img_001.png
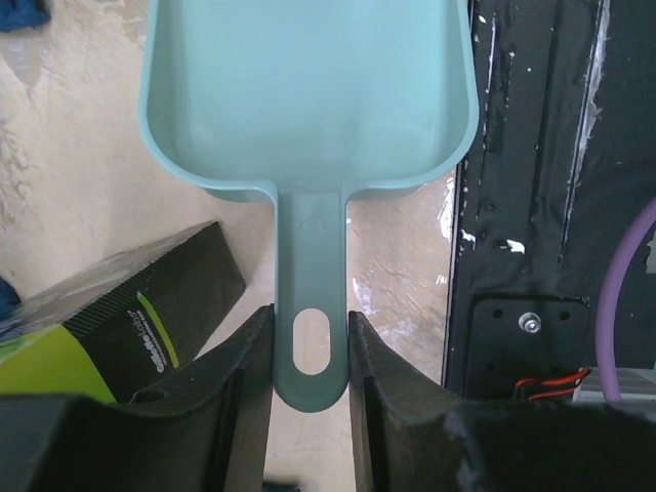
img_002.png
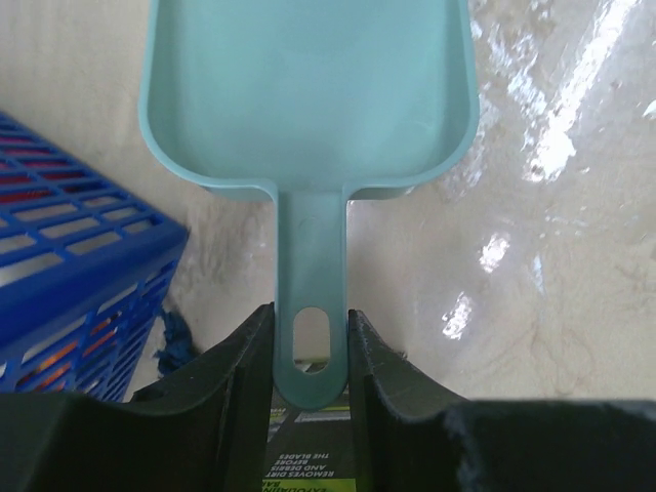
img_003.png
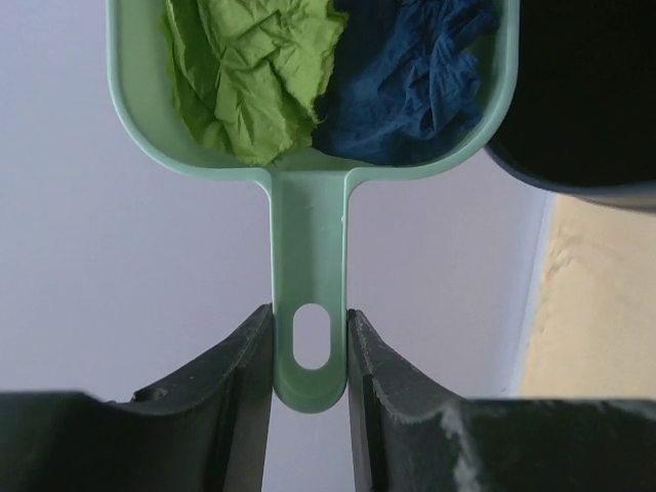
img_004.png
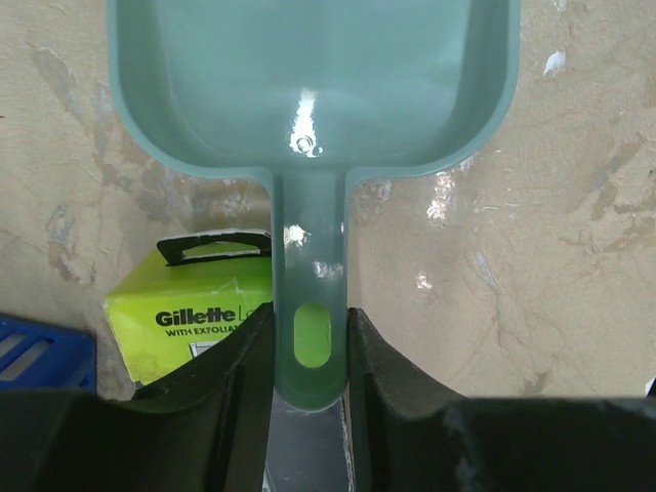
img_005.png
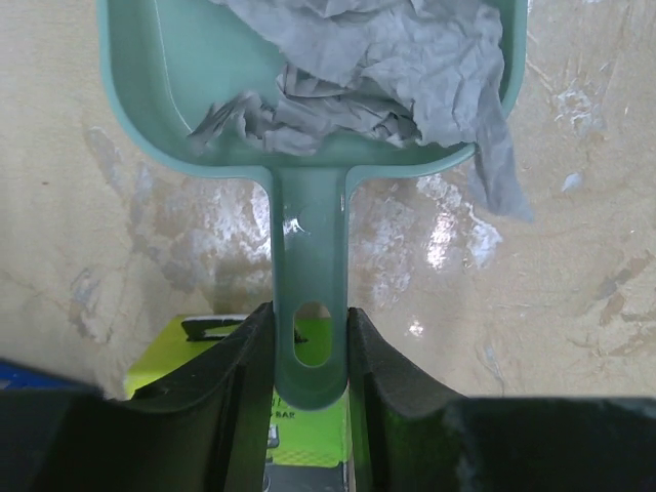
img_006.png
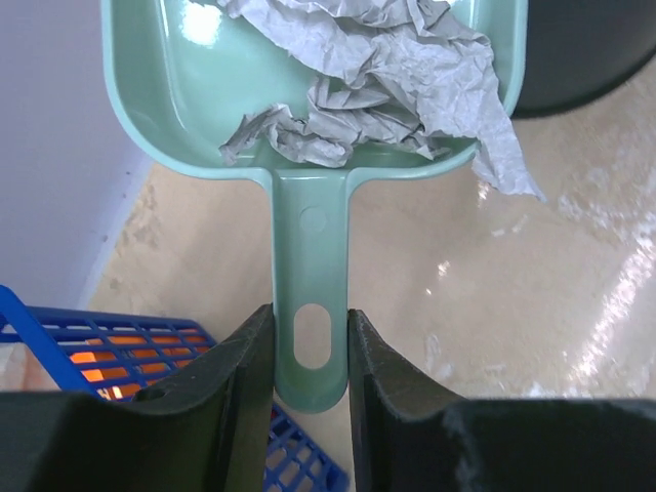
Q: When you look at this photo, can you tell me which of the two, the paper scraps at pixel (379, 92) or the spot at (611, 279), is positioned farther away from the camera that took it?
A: spot at (611, 279)
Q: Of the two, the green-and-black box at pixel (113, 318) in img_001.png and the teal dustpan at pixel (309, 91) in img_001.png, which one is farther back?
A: teal dustpan
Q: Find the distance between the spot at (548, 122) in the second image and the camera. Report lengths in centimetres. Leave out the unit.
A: 21.0
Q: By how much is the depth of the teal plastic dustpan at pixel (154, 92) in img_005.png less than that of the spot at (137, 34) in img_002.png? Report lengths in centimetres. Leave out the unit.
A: 9.6
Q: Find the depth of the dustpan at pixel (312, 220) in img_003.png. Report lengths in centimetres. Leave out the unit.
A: 13.9
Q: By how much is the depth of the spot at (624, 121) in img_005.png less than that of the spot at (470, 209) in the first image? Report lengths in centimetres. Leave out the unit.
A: 6.7
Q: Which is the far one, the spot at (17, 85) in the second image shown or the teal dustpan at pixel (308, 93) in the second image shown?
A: spot at (17, 85) in the second image shown
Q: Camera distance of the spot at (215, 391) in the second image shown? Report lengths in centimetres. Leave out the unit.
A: 7.3
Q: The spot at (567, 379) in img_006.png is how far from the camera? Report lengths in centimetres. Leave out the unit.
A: 31.8
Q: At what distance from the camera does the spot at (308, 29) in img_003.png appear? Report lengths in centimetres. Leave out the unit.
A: 13.0
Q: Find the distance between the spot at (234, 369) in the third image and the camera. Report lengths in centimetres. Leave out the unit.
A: 8.7
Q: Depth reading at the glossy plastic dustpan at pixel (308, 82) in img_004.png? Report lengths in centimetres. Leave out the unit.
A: 15.2
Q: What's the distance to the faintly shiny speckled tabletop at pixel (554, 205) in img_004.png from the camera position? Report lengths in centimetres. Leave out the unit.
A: 19.8
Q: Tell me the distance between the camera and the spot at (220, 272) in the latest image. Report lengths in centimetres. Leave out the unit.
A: 42.6
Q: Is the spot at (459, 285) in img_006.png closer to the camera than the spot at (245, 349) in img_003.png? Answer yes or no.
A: no
